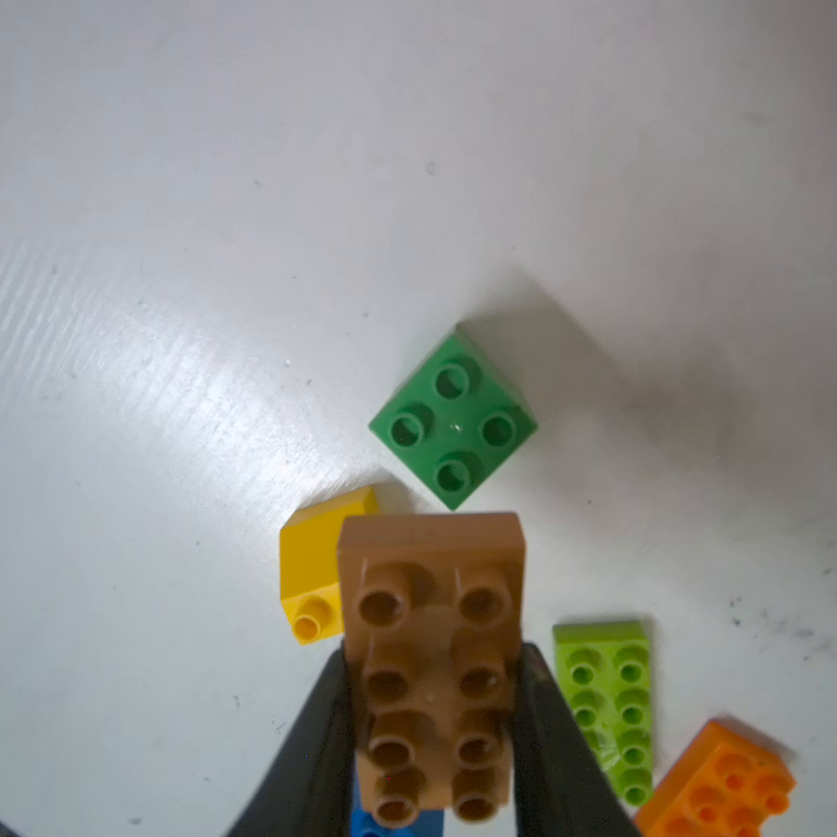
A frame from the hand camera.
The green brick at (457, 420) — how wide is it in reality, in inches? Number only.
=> 1.3
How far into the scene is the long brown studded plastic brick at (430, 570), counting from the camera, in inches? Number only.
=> 3.3
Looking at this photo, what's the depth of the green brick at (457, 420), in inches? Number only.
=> 4.6
